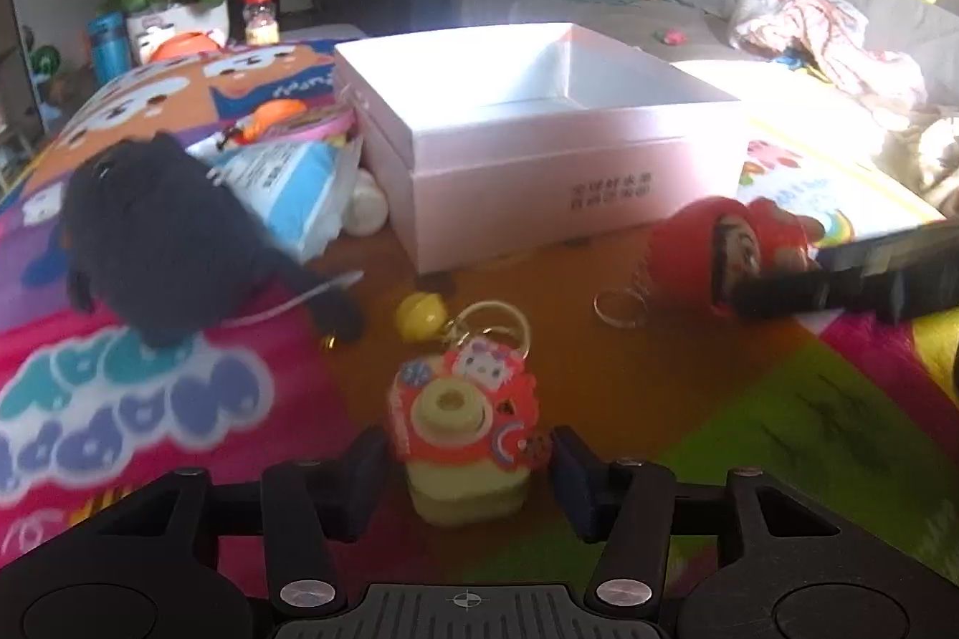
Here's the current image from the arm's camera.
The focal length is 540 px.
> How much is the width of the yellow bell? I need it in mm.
22 millimeters
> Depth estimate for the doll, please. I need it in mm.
193 millimeters
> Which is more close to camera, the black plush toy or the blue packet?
The black plush toy
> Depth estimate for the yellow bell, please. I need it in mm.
205 millimeters
